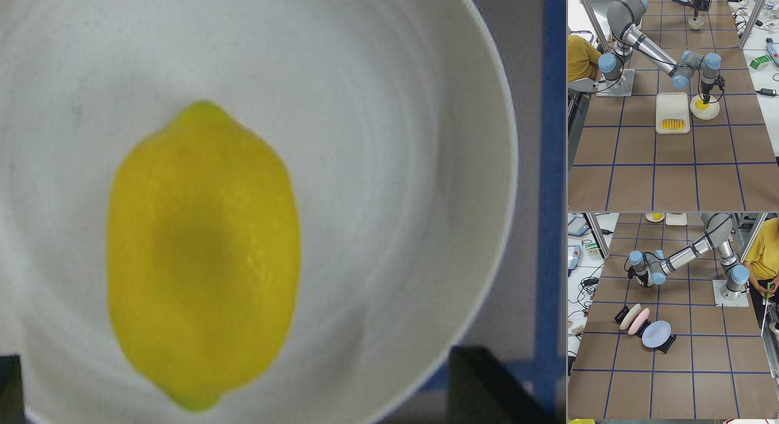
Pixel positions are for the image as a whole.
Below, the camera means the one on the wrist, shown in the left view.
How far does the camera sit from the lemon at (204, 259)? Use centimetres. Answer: 18.9cm
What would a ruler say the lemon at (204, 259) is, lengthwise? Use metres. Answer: 0.096m
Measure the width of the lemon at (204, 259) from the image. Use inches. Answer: 2.2in
